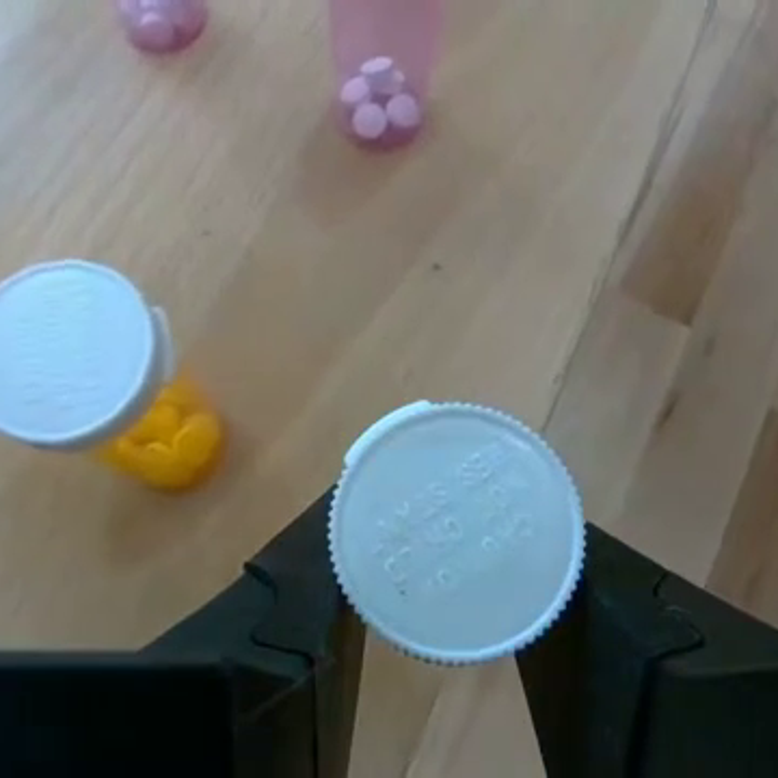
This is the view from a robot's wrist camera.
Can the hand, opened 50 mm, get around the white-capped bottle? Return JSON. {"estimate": true}
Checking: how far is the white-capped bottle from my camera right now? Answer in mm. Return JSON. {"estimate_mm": 71}
